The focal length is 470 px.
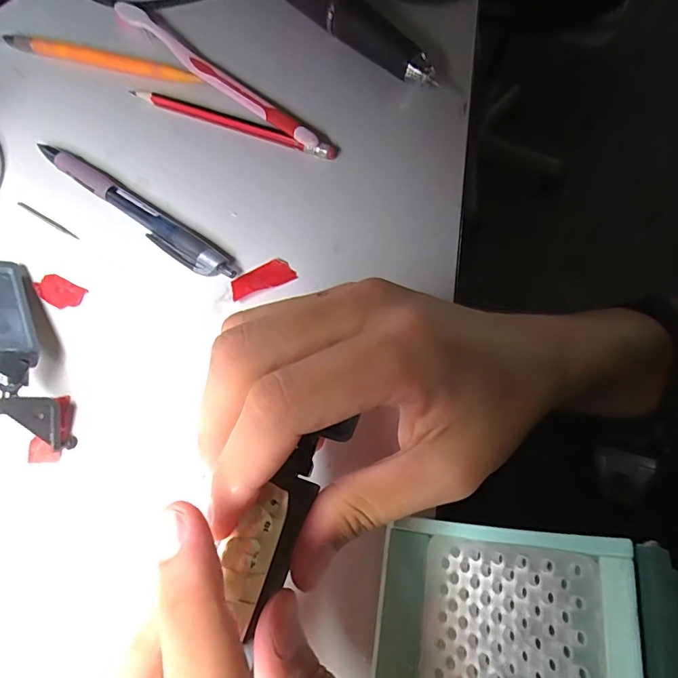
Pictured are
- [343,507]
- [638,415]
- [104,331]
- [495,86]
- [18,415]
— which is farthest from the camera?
[495,86]

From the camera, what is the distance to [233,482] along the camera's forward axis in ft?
0.420

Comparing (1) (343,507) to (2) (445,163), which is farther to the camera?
(2) (445,163)

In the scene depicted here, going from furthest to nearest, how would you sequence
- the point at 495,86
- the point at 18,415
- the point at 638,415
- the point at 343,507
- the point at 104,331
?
1. the point at 495,86
2. the point at 638,415
3. the point at 104,331
4. the point at 18,415
5. the point at 343,507

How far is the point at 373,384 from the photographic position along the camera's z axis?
0.128 metres

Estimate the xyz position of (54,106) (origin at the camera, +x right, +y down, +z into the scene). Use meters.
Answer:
(-0.174, -0.143, 0.286)

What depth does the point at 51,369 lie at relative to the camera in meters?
0.222

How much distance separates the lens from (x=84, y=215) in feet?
0.830

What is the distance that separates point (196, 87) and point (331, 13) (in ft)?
0.325

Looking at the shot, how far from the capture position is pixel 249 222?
254 millimetres

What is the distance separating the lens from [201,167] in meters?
0.267

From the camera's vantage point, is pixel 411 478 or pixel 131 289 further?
pixel 131 289

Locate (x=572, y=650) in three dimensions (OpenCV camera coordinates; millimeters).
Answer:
(68, 91, 137)

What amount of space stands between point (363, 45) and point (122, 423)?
266 mm

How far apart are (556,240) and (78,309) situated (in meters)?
1.482

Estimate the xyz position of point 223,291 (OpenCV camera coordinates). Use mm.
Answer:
(-59, -24, 239)

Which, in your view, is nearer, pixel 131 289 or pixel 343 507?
pixel 343 507

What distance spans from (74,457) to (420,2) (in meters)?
0.359

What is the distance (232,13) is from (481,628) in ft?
1.275

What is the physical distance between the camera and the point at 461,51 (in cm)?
30.4

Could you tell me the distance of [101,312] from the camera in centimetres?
23.5

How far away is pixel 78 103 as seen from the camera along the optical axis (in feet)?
0.941

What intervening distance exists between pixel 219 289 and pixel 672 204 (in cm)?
199.0
